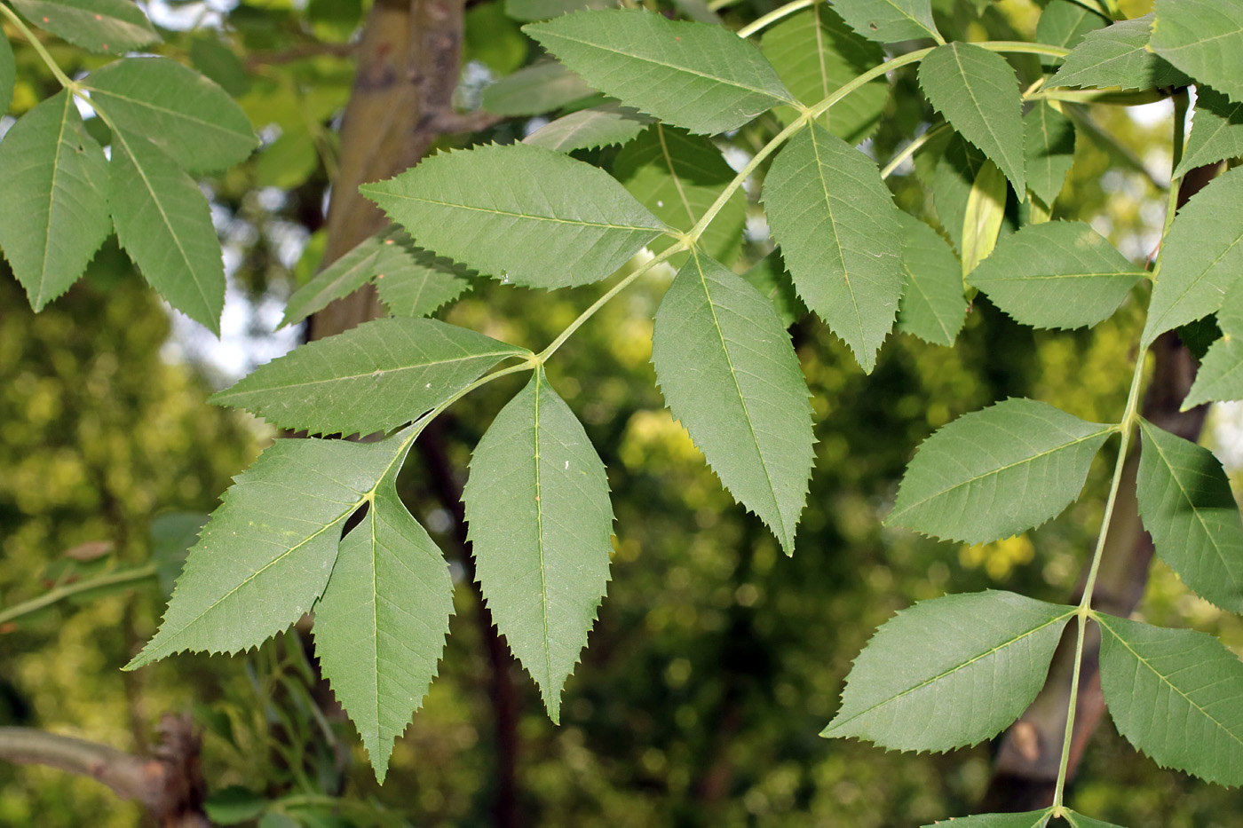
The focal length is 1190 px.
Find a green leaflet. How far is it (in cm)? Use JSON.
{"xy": [541, 531], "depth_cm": 18.3}
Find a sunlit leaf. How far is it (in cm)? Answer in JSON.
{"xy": [950, 670], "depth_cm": 18.7}
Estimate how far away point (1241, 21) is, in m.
0.168
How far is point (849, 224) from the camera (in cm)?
18.9
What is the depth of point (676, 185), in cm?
24.3
